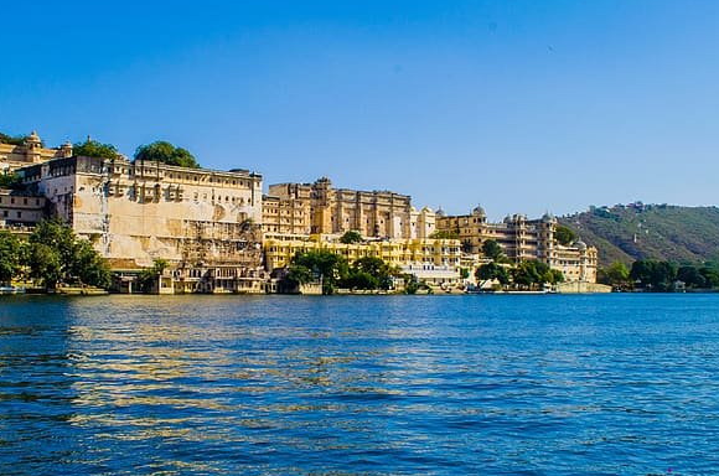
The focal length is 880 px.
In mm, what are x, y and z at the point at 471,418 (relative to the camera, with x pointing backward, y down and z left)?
(-17067, 3459, -2131)

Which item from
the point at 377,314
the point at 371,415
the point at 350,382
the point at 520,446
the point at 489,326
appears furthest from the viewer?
the point at 377,314

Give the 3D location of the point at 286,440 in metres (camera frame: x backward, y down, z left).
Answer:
(-14.20, 3.30, 1.18)

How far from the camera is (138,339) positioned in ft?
114

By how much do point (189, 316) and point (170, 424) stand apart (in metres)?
38.0

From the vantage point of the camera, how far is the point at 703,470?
1319cm

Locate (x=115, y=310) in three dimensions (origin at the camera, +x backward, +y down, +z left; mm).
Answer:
(-58367, 4914, 16472)

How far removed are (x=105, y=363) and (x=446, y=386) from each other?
33.1ft

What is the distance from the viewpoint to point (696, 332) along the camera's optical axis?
4944cm

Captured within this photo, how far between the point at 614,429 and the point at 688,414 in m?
3.11

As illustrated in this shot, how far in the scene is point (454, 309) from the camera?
77780 millimetres

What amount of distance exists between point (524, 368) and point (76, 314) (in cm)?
3346

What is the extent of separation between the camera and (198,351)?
3009 cm

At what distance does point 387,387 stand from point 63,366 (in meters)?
9.49

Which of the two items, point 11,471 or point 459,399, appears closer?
point 11,471

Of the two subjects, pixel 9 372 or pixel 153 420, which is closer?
pixel 153 420

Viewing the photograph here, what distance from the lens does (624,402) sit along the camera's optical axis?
66.3 ft

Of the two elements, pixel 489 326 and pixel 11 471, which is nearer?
pixel 11 471

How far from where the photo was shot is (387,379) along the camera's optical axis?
75.4ft

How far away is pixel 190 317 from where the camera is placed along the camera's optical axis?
5119cm

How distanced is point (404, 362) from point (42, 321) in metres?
24.0

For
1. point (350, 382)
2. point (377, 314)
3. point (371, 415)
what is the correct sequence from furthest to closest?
point (377, 314)
point (350, 382)
point (371, 415)

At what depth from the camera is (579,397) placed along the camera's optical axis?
20.9m
